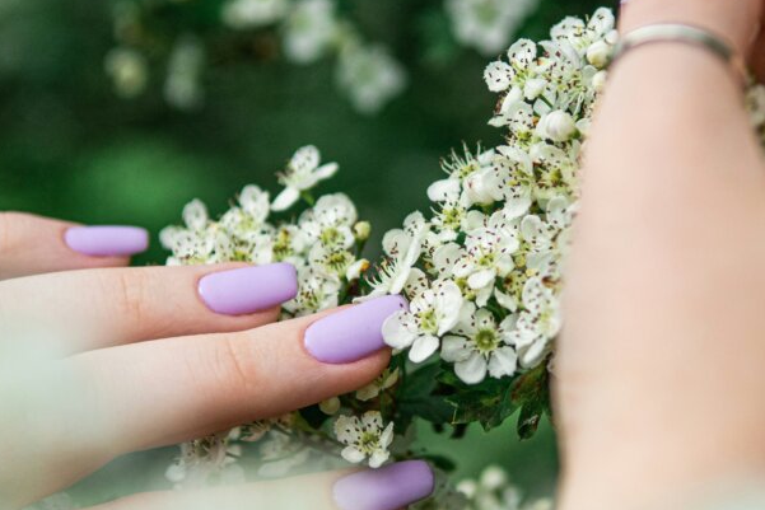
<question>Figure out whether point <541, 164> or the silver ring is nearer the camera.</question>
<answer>the silver ring</answer>
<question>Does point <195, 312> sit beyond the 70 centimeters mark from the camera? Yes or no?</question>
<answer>no</answer>
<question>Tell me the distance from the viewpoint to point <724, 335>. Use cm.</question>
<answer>23.7 centimeters</answer>
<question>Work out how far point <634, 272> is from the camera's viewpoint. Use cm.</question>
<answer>24.5 centimeters</answer>
